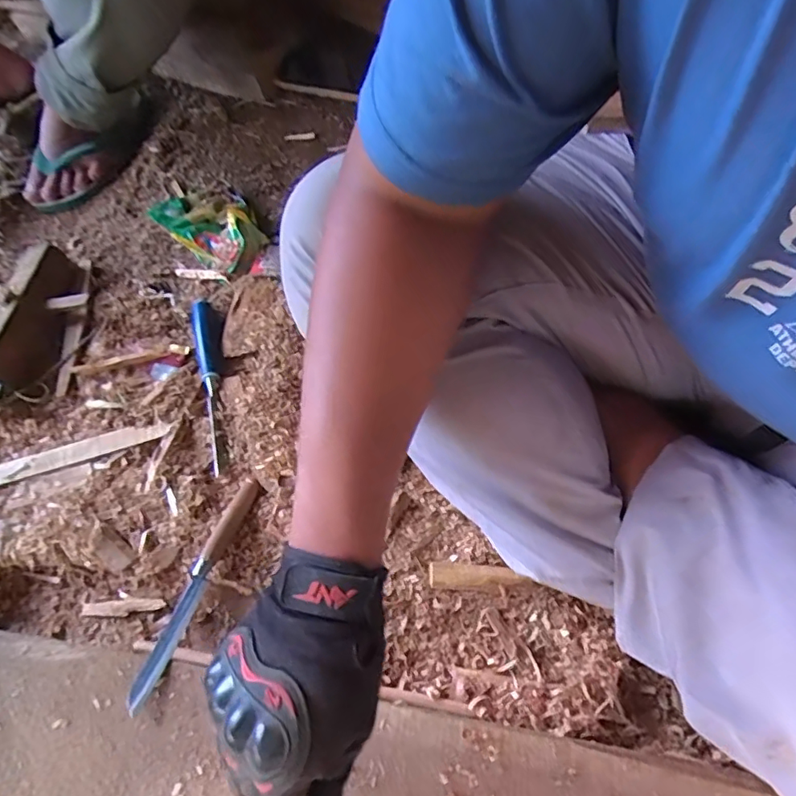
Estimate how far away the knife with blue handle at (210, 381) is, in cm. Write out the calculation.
Edges: (203, 300), (221, 473)
Real size ≈ 19.6 cm
Apparent size = √((221 - 203)² + (473 - 300)²) = 174 px
Focal length ≈ 540 px
Distance from the camera = focal length · real size / apparent size = 540 · 19.6 / 174 = 60.8 cm
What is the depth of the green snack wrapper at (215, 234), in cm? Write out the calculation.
Edges: (167, 198), (248, 270)
Real size ≈ 14.4 cm
Apparent size = √((248 - 167)² + (270 - 198)²) = 108 px
Distance from the camera = focal length · real size / apparent size = 540 · 14.4 / 108 = 72.0 cm
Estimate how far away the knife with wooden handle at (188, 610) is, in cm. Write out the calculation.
Edges: (253, 479), (129, 713)
Real size ≈ 23.3 cm
Apparent size = √((253 - 129)² + (713 - 479)²) = 265 px
Distance from the camera = focal length · real size / apparent size = 540 · 23.3 / 265 = 47.5 cm
